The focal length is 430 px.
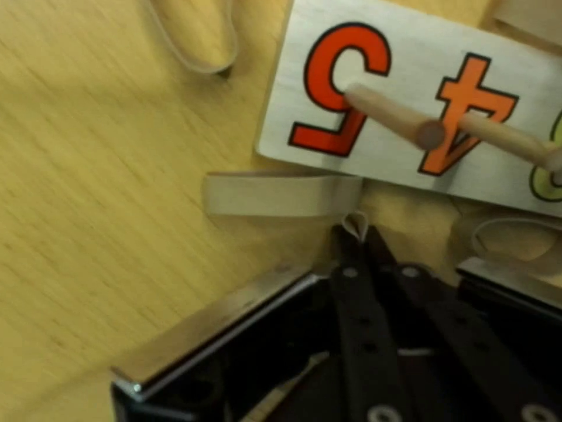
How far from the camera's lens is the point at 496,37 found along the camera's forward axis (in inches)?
5.18

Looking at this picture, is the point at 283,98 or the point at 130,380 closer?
the point at 130,380

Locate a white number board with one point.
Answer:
(414, 67)

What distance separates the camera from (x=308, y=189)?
0.494 feet

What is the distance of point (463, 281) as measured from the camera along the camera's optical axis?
126 mm

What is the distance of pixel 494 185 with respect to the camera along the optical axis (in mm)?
155

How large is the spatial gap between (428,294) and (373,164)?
0.161 ft

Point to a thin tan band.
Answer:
[365,223]

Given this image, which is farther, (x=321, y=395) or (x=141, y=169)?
(x=141, y=169)

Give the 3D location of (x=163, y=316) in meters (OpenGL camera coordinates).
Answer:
(-0.048, -0.043, -0.176)

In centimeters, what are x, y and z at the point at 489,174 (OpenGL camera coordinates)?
(7.4, 1.3, -15.3)

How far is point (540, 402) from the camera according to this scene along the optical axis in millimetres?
74

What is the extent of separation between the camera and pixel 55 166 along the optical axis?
14.4 centimetres

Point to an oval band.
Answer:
(559, 255)

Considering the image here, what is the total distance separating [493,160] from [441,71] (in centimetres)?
3.9

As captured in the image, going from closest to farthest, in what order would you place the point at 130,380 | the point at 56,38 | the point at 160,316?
the point at 130,380, the point at 56,38, the point at 160,316

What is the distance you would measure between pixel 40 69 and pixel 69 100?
0.038 ft

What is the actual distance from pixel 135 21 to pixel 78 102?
0.031m

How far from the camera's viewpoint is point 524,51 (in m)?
0.134

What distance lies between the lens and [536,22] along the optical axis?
13.5 centimetres
